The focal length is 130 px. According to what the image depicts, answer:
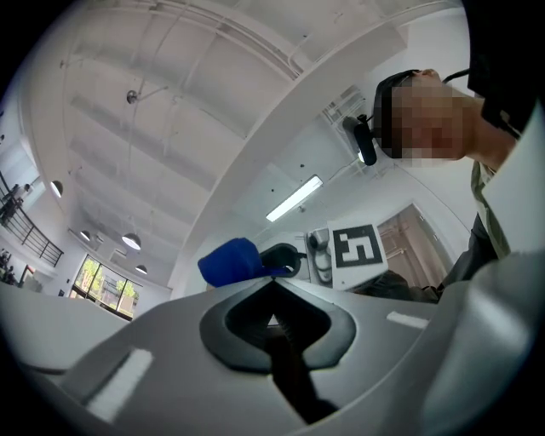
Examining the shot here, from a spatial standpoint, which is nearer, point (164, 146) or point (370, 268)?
point (370, 268)

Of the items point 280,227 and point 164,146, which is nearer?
point 164,146

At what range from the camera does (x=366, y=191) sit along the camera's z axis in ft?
7.326

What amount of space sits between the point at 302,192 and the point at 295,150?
830mm

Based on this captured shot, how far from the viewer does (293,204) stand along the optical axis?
224.3 centimetres

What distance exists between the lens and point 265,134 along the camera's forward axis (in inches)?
29.18

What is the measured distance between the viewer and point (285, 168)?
7.978 ft

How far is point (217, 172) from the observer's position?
83.77 inches

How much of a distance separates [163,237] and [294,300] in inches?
157.04

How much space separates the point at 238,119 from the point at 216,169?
0.919 m

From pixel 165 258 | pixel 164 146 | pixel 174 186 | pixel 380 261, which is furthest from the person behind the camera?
pixel 165 258

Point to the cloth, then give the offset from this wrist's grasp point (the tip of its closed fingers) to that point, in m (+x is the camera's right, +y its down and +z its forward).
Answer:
(228,261), offset (-0.062, 0.001, 0.038)

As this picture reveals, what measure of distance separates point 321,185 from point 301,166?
2.321ft

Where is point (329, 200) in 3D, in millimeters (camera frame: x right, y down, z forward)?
(1292, -396, 2809)

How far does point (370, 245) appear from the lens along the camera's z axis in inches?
4.99

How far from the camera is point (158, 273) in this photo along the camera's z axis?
3.369 metres

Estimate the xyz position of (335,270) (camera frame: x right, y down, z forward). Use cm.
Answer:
(7.1, 6.1, 13.3)

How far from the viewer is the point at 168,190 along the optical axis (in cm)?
211.4
